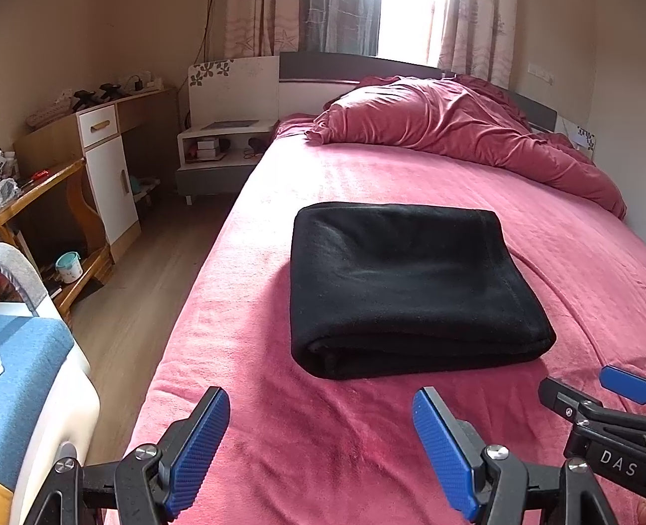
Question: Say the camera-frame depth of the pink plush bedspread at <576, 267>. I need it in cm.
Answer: 48.2

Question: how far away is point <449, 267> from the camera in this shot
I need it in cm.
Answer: 32.2

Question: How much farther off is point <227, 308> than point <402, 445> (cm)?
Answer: 13.6

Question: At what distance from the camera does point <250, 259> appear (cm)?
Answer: 43.6

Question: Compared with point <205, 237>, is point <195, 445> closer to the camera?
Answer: Yes.

